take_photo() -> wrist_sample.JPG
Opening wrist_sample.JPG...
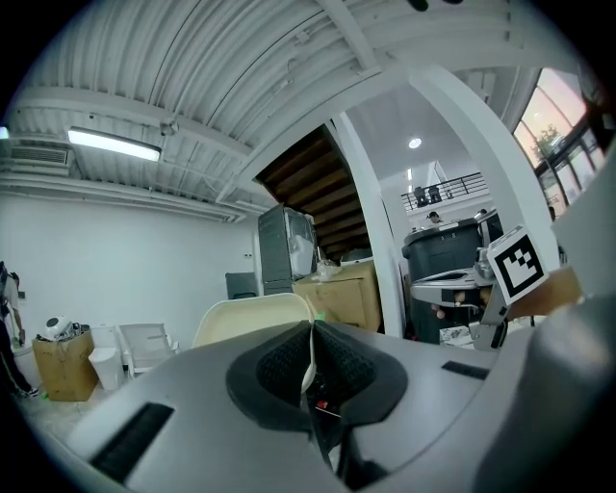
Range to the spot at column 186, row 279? 6.4 ft.
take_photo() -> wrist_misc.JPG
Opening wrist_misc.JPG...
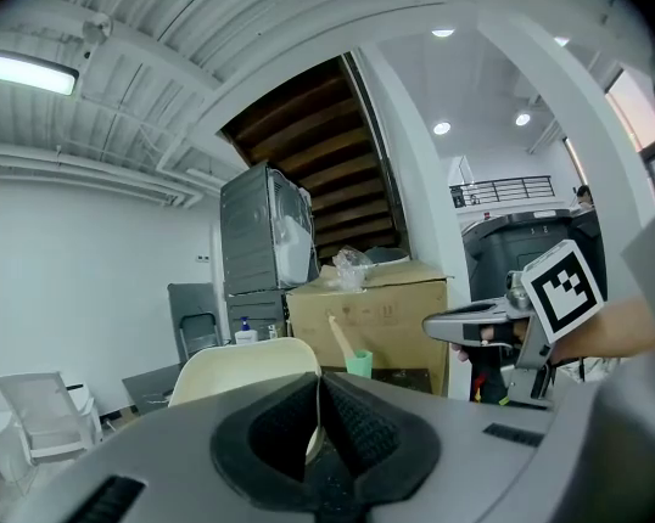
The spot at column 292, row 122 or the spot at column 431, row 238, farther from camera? The spot at column 292, row 122.
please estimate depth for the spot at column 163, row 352 5.0 ft.
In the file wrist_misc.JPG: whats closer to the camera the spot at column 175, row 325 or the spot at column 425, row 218 The spot at column 425, row 218.
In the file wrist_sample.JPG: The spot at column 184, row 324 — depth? 5.7 ft.
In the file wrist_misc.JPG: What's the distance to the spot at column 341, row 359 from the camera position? 1.8 ft.
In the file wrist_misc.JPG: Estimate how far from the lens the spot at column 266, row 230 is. 3.4 ft.
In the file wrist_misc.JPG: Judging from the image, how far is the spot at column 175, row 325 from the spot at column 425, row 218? 8.3 ft.
